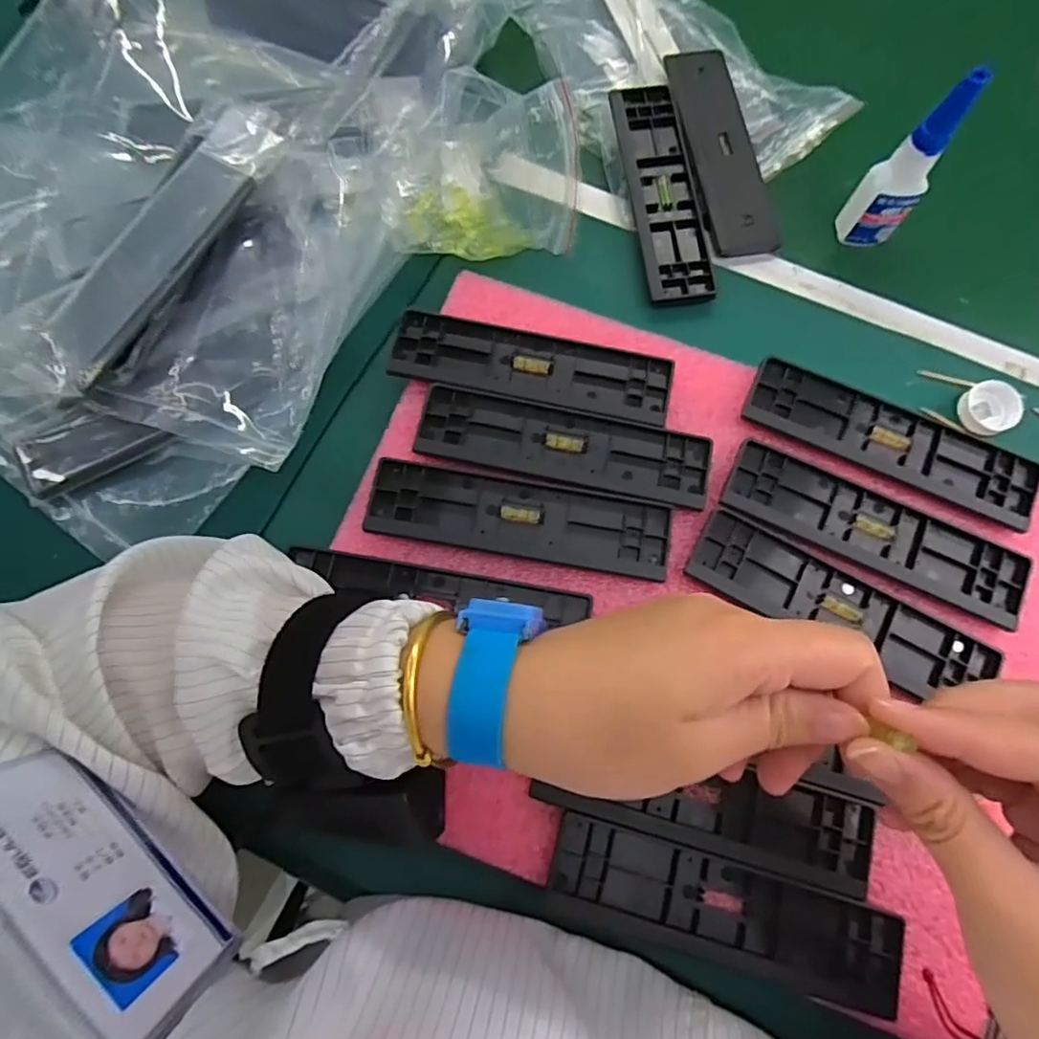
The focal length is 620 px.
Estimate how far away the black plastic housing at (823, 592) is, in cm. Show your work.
Edge pixels: (705, 526), (994, 677)
Physical span ≈ 16.8 cm
Span in the image = √((994 − 705)² + (677 − 526)²) = 326 px
Depth = focal length × physical span ÷ span in the image = 620 × 16.8 ÷ 326 = 32.0 cm
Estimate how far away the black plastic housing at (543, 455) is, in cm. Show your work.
Edge pixels: (420, 417), (707, 476)
Physical span ≈ 16.1 cm
Span in the image = √((707 − 420)² + (476 − 417)²) = 293 px
Depth = focal length × physical span ÷ span in the image = 620 × 16.1 ÷ 293 = 34.1 cm
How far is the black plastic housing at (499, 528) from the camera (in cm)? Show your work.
Edge pixels: (371, 494), (668, 545)
Physical span ≈ 16.1 cm
Span in the image = √((668 − 371)² + (545 − 494)²) = 301 px
Depth = focal length × physical span ÷ span in the image = 620 × 16.1 ÷ 301 = 33.2 cm
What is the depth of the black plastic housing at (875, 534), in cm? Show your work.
Edge pixels: (731, 469), (1022, 596)
Physical span ≈ 16.9 cm
Span in the image = √((1022 − 731)² + (596 − 469)²) = 318 px
Depth = focal length × physical span ÷ span in the image = 620 × 16.9 ÷ 318 = 32.9 cm
